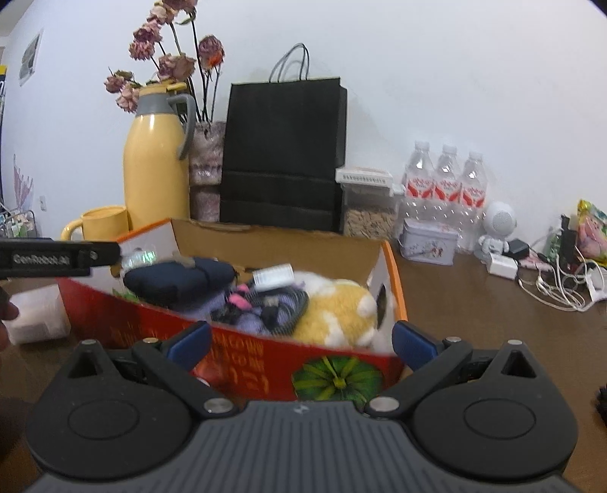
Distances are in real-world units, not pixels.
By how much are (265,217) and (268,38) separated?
456 mm

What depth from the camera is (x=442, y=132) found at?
0.52 metres

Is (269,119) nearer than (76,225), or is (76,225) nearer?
(76,225)

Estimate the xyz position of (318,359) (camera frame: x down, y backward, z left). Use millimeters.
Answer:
(63, -161, -9)

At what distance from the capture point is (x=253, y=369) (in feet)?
0.57

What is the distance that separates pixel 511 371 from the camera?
0.07 metres

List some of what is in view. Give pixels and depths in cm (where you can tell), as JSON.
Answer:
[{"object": "yellow-white plush toy", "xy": [337, 311], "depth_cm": 23.0}, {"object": "tin", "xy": [430, 241], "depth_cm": 48.2}, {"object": "white container", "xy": [38, 314]}]

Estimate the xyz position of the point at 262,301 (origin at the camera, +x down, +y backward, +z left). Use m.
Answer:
(0.042, -0.247, 0.037)

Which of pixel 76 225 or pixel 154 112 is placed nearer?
pixel 76 225

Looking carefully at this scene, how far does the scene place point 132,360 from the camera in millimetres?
74

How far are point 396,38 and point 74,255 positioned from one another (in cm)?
68.6

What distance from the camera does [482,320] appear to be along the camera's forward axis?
309 millimetres

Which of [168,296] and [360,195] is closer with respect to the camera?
[168,296]

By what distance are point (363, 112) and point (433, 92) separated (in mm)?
166

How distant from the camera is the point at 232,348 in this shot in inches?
6.75

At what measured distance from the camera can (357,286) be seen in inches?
10.02

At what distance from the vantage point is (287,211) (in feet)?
1.84

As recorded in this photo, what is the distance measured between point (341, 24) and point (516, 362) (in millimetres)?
707
